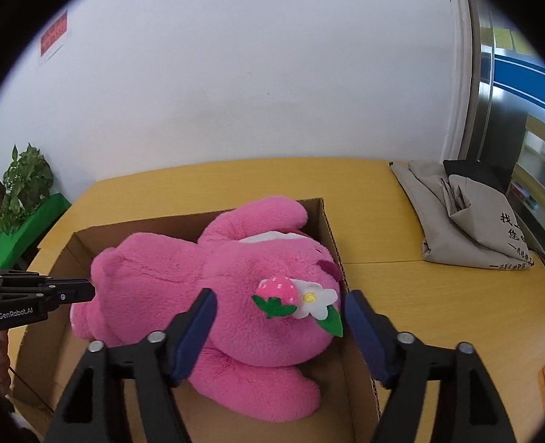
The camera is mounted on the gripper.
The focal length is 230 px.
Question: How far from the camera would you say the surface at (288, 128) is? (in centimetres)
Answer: Roughly 56.9 centimetres

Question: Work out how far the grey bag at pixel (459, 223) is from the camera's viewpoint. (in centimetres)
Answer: Roughly 28.0 centimetres

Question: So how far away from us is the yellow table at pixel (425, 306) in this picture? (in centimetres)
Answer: Roughly 23.1 centimetres

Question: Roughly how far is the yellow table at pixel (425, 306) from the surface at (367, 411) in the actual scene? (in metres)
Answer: Roughly 0.175 metres

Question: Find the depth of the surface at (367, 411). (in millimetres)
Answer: Roughly 117 millimetres

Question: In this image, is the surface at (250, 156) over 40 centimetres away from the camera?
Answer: Yes

